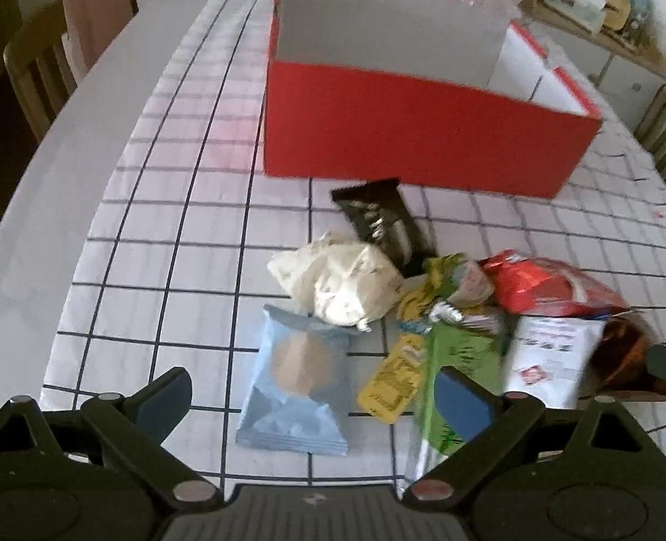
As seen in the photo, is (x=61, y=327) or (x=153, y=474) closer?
(x=153, y=474)

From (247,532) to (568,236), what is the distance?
37.8 cm

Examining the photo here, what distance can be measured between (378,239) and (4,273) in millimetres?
286

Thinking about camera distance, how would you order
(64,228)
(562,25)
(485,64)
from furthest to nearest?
(562,25), (485,64), (64,228)

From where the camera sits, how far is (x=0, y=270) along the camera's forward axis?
23.6 centimetres

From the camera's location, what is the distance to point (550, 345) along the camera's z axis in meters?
0.215

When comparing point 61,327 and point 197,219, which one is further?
point 197,219

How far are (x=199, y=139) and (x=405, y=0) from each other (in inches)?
10.81

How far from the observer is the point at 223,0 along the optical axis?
0.536 metres

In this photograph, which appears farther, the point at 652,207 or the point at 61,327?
the point at 652,207

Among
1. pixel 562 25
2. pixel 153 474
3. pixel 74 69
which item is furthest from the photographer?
pixel 562 25

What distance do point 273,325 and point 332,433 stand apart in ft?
0.228

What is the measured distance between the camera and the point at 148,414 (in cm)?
10.0

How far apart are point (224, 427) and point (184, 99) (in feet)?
1.057

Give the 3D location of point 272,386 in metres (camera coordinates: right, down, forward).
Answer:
(-0.033, 0.064, 0.216)

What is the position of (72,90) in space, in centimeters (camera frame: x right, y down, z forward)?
(-54.0, -38.1, 65.7)

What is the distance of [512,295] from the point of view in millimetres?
237

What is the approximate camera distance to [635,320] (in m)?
0.226

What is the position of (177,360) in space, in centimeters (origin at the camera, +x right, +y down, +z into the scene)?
(-9.3, 5.4, 22.7)

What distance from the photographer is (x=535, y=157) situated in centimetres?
30.7

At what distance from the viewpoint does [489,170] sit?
1.054 ft

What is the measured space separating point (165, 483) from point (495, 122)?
30.0 centimetres

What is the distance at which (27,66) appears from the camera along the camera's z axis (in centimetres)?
48.9
